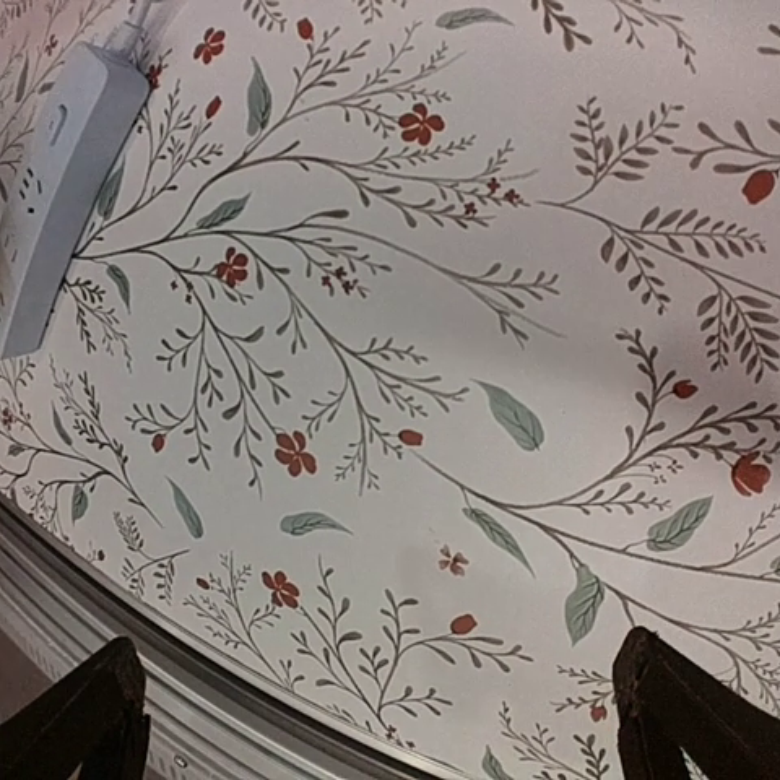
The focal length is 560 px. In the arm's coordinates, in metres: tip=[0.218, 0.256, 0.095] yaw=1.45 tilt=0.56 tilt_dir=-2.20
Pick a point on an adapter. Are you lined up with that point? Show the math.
Adapter: at (98, 96)
Going straight down, the gripper lands at: (509, 510)
Error right in the picture ≈ -0.157 m
Error up in the picture ≈ 0.156 m
Picture right, in the arm's axes = (cos(yaw), sin(yaw)) = (cos(1.45), sin(1.45)) = (0.121, 0.993)
Picture up, in the arm's axes = (-sin(yaw), cos(yaw)) = (-0.993, 0.121)
Move = error right · picture right + error up · picture up = -0.157 · (0.121, 0.993) + 0.156 · (-0.993, 0.121) = (-0.174, -0.137) m
Target = tip + move = (0.218, 0.256) + (-0.174, -0.137) = (0.044, 0.119) m
Distance to move = √((-0.174)² + (-0.137)²) = 0.221 m
Lined up (within 0.02 m)? 0.221 ≥ 0.02, so no
